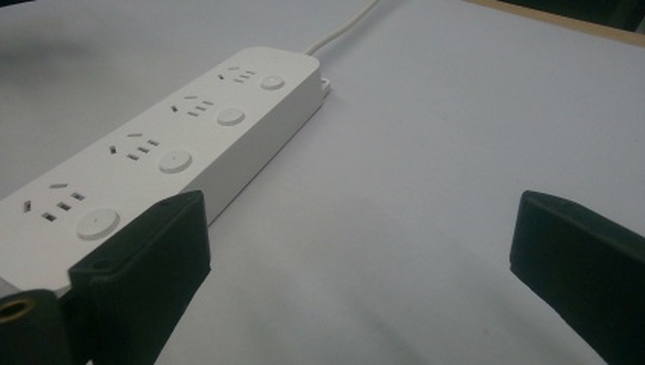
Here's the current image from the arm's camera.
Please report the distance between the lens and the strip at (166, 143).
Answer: 16.7 cm
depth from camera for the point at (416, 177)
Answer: 19.1 cm
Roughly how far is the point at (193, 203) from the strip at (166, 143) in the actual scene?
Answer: 10.0 cm
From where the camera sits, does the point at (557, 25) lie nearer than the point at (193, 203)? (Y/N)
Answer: N
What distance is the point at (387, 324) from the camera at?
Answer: 13.2 cm
